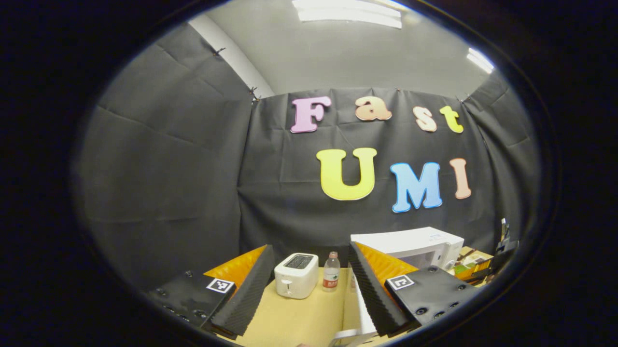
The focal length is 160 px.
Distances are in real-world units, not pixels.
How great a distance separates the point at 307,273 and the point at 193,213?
58.7cm

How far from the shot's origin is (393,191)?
2.606 ft

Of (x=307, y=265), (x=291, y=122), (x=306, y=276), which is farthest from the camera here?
(x=291, y=122)

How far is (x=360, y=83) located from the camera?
2007 mm

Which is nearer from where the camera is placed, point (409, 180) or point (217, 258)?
point (217, 258)

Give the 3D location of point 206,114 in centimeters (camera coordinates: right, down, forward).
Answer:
(-58.6, -40.2, 67.9)

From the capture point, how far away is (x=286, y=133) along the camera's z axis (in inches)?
41.15

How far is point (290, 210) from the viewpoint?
0.847m

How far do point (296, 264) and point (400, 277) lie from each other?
1.902ft

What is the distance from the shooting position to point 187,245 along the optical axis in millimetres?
469

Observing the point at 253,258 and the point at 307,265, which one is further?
the point at 307,265

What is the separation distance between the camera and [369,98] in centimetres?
99.4

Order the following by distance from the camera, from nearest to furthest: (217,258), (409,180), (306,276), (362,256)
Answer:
(362,256) < (306,276) < (217,258) < (409,180)

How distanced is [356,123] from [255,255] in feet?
3.427

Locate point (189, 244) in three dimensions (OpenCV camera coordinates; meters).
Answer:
(-0.551, 0.357, 0.481)

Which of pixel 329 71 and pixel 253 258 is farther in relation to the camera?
pixel 329 71

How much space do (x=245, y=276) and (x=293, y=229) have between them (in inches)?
30.19

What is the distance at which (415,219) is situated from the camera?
73.5 centimetres

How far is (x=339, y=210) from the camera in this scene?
817 millimetres

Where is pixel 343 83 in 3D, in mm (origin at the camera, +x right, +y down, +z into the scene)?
(570, -1758, 2091)

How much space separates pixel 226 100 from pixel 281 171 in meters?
0.692

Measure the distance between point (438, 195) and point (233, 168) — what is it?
4.345 ft

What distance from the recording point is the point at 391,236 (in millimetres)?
570
